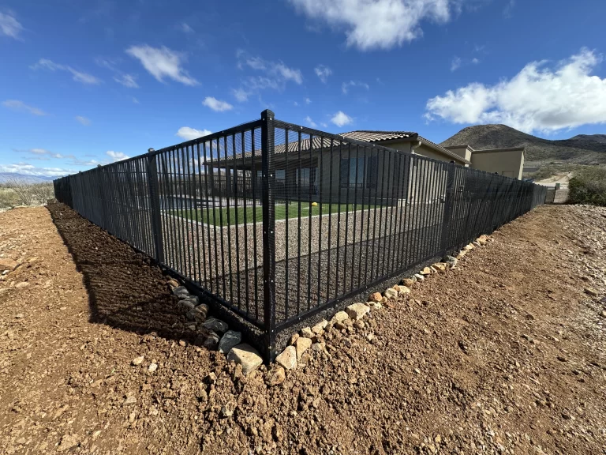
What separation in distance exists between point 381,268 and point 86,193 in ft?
29.6

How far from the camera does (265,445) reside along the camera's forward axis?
152 cm

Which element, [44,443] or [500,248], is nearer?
[44,443]

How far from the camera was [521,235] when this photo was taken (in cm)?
753

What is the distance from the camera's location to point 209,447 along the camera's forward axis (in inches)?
59.1

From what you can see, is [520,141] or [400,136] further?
[520,141]

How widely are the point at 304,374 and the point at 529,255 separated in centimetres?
610

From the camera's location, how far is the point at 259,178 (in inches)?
79.2

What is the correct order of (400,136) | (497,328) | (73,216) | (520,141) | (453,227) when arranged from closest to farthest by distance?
(497,328) < (453,227) < (73,216) < (400,136) < (520,141)

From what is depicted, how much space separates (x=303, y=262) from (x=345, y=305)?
1.23m

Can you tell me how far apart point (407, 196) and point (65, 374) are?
3911 mm

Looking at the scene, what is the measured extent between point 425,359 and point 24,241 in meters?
8.58

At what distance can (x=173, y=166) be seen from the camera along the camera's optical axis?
313cm

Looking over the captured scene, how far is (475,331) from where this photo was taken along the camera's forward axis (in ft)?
9.14

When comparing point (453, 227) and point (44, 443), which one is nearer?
point (44, 443)

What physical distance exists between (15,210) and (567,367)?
67.3 ft

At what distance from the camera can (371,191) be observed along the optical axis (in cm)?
306

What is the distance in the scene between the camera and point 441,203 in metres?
4.45

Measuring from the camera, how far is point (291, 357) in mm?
2090

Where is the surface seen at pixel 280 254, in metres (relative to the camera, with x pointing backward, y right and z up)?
(-4.55, -0.40, -0.48)

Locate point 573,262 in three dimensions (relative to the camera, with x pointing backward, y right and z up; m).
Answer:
(-5.32, 5.62, -0.73)

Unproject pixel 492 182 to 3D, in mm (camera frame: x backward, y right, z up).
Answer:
(-6883, 5111, 1222)

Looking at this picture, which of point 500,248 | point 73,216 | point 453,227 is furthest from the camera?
point 73,216
